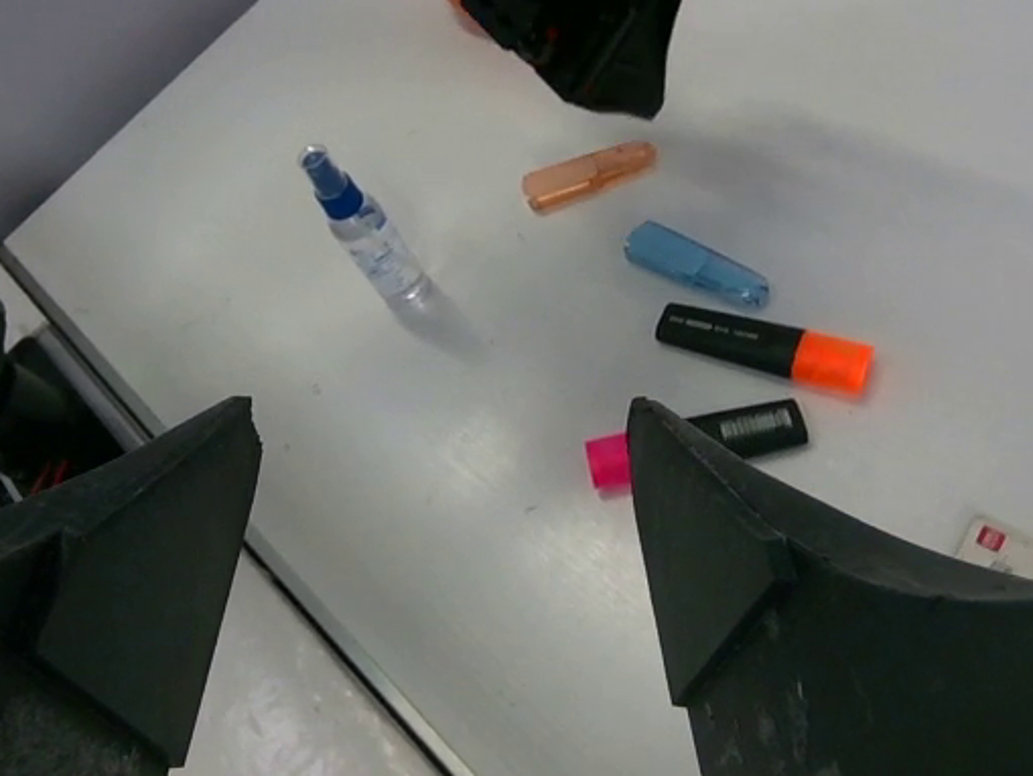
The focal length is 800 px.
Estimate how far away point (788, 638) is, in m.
0.073
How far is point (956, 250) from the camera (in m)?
0.403
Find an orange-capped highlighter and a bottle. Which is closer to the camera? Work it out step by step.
Orange-capped highlighter: at (563, 183), depth: about 50.2 cm
Bottle: at (364, 230), depth: about 44.5 cm
Depths: 44.5 < 50.2
Closer: bottle
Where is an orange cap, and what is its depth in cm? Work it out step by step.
Position in the image: (829, 362)
Edges: (826, 386), (838, 337)
Apparent size = sqrt((838 - 826)^2 + (386 - 337)^2) = 50 px
Physical size: about 2.5 cm
Depth = focal length * physical size / apparent size = 800 * 2.5 / 50 = 40.0 cm
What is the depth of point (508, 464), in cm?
42.7
